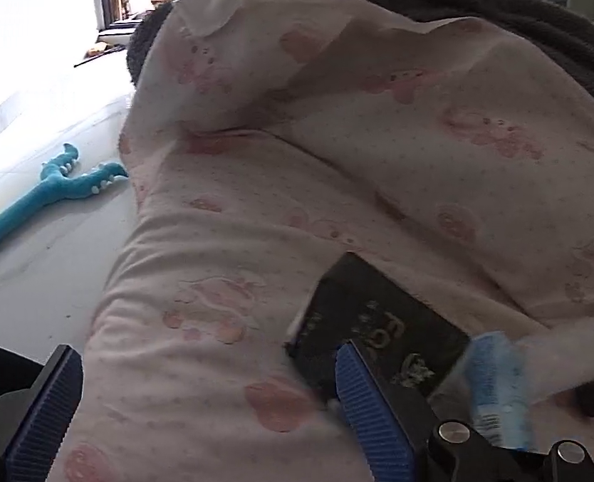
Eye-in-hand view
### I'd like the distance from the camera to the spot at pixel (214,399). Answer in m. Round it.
0.18 m

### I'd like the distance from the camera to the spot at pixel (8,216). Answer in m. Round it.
0.86 m

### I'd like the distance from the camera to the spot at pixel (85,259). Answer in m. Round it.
0.84 m

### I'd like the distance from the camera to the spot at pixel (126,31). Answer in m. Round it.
1.98 m

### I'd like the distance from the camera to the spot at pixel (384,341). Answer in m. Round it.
0.17 m

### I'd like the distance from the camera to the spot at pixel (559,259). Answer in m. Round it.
0.23 m

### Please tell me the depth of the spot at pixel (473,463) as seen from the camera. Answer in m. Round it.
0.07 m

